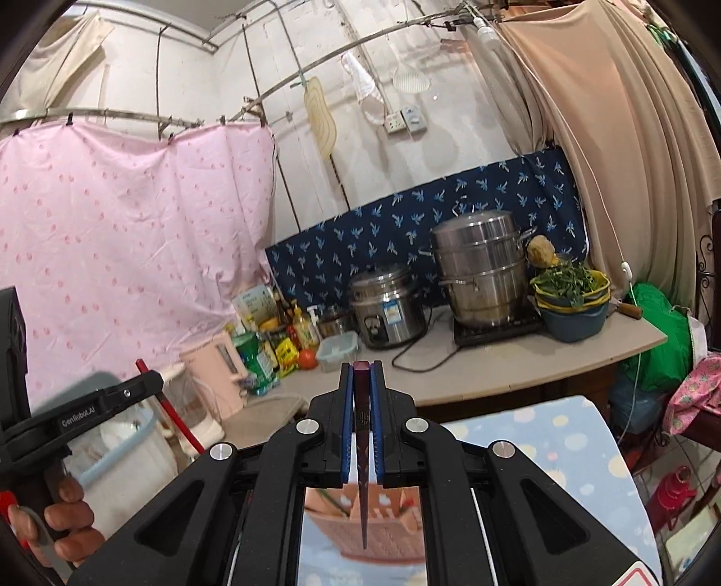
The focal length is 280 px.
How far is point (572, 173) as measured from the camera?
0.757 m

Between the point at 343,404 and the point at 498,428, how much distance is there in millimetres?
525

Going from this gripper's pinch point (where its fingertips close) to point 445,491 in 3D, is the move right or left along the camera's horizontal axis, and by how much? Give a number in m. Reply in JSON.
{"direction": "right", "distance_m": 0.017}

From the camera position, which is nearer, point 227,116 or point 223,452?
point 223,452

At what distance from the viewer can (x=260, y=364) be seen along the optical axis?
90.3 centimetres

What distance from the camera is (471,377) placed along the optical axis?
0.642 meters

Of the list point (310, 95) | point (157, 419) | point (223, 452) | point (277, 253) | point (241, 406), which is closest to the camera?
point (223, 452)

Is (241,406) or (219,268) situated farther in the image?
(219,268)

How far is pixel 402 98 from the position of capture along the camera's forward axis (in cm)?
100.9

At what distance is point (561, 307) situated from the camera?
56.3 centimetres

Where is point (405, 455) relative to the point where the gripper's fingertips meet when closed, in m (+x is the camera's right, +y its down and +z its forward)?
(0.011, 0.005, -0.061)

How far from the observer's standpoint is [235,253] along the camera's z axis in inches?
44.15

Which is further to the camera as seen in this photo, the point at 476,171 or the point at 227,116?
the point at 227,116

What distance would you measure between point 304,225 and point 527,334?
1.096 metres

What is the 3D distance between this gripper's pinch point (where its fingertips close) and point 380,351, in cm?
85.8

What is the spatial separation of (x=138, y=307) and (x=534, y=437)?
1.083 metres

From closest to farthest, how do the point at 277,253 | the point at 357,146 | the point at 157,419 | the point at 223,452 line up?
the point at 223,452 → the point at 157,419 → the point at 357,146 → the point at 277,253

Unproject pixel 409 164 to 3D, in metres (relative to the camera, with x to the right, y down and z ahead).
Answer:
(0.205, -0.605, 1.108)

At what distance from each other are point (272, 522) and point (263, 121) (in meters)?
1.562

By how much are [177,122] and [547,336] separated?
1.653 meters

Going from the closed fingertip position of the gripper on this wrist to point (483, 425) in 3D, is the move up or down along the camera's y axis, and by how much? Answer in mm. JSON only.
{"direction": "down", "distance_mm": 219}

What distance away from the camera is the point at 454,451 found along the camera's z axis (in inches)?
2.50

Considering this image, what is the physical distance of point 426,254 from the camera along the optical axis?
1101 mm

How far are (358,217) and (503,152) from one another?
2.321ft

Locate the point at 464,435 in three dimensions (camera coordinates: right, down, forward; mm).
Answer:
(208, 270, 499)

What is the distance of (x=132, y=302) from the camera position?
0.649m

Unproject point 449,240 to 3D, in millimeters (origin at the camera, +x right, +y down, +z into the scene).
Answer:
(243, -173, 742)
